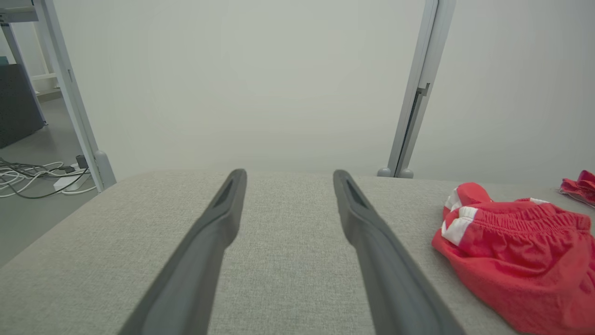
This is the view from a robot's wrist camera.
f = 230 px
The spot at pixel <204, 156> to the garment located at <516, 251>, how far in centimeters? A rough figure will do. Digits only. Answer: 77
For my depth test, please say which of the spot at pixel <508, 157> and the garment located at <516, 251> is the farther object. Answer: spot at pixel <508, 157>
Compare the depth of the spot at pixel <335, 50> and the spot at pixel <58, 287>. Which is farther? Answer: spot at pixel <335, 50>
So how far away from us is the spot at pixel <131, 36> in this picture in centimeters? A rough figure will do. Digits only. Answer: 60
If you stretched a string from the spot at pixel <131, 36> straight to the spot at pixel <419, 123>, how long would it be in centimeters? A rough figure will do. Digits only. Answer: 85
